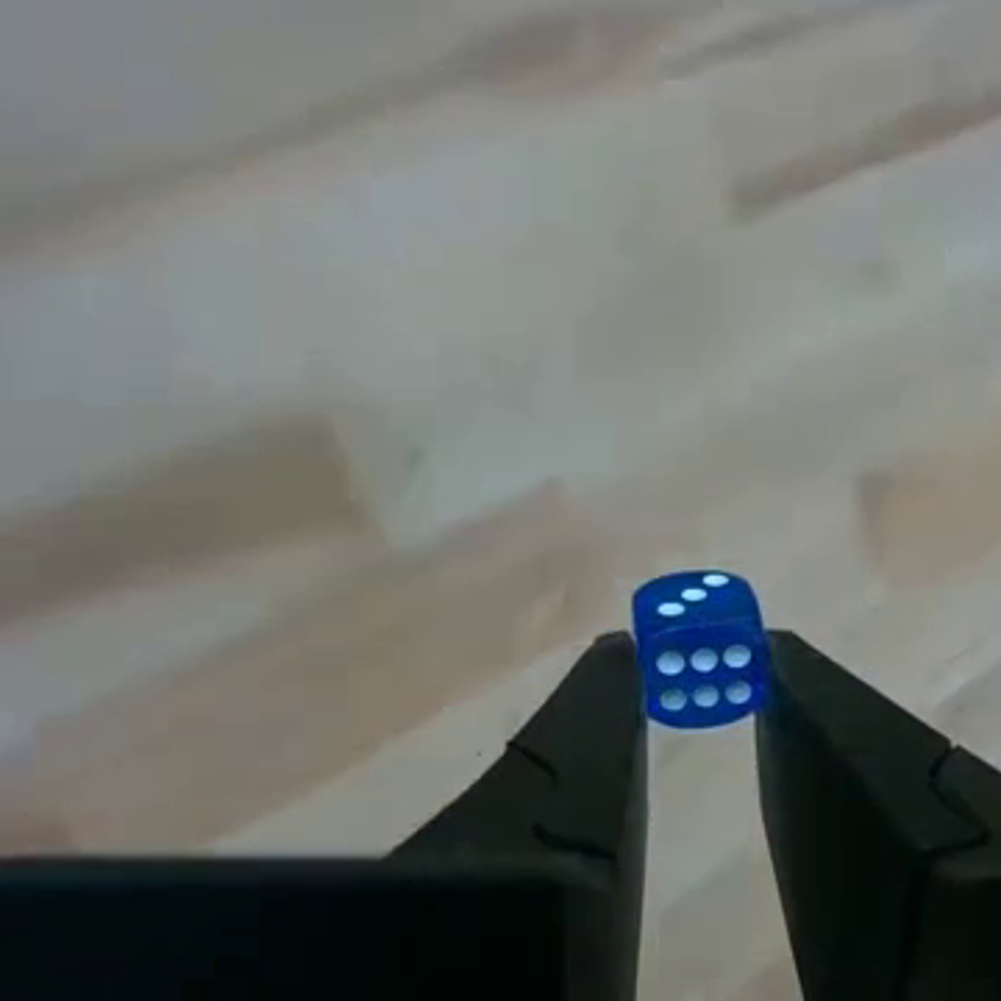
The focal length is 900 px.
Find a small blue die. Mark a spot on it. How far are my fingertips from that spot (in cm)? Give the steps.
Where the fingertips would meet: pixel (706, 666), depth: about 11.0 cm
Small blue die: pixel (699, 646), depth: about 9.9 cm
Ahead = object depth - fingertip depth = 9.9 - 11.0 = -1.1 cm
Right of the fingertips: about -0.2 cm
Down from the fingertips: about -0.4 cm
Total distance = sqrt(ahead^2 + right^2 + down^2) = sqrt((-1.1)^2 + (-0.2)^2 + (-0.4)^2) = 1.2 cm
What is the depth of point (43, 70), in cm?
18.4
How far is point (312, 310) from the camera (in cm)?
21.2
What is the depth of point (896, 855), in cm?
6.2
